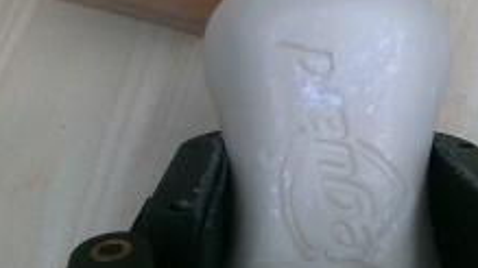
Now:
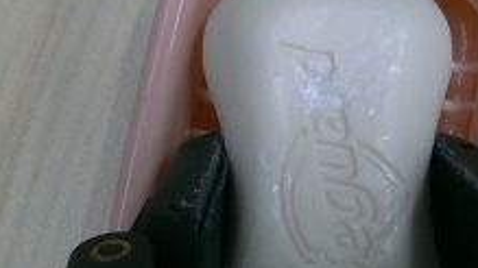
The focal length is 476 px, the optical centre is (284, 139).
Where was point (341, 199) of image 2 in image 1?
moved
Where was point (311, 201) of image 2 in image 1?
moved
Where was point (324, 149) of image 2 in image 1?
moved
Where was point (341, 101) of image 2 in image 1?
moved
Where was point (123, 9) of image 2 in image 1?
out of view
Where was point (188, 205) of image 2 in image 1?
on the gripper
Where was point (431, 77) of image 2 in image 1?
moved
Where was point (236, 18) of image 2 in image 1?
moved
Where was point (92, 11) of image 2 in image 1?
out of view
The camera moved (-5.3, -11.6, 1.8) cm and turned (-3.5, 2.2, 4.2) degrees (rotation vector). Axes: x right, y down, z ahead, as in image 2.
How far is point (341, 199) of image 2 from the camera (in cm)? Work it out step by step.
In image 1: it moved, so can't triangulate
Depth by eye ≈ 7.1 cm
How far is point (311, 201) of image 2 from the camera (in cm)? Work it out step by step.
In image 1: it moved, so can't triangulate
Depth by eye ≈ 7.1 cm
